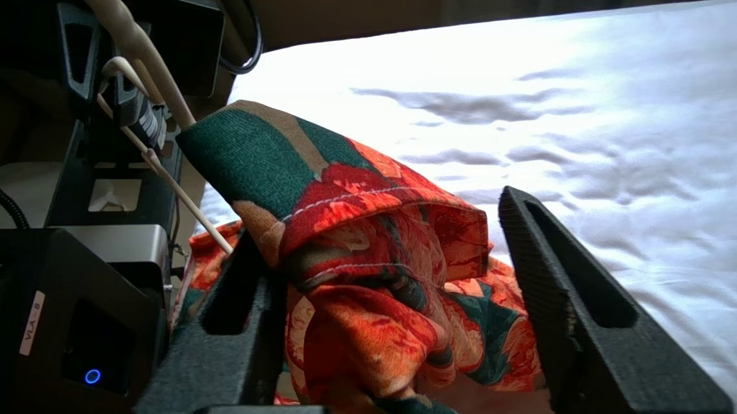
> how far away is the point at <167, 223> from the camera in this shot
551 mm
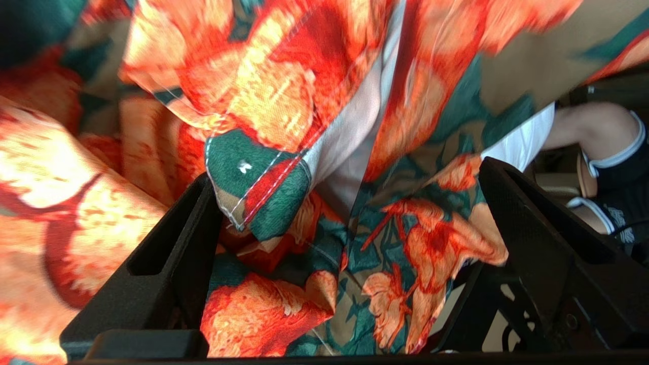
> how far away is the point at <461, 206> from the camera in this shot
272 mm
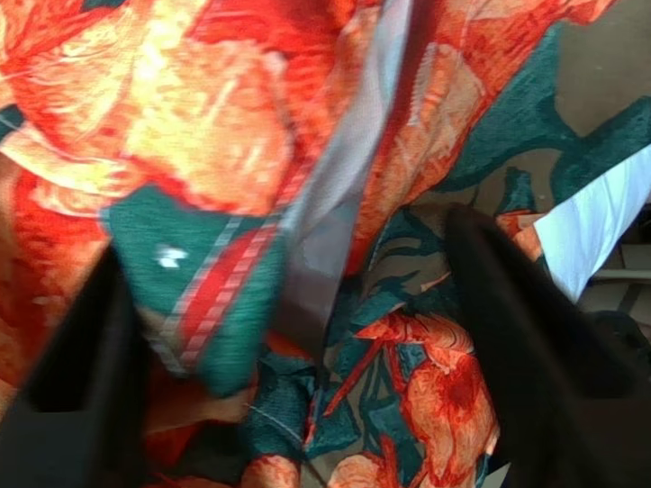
> how far away is the point at <557, 487> from the camera in this shot
84 mm
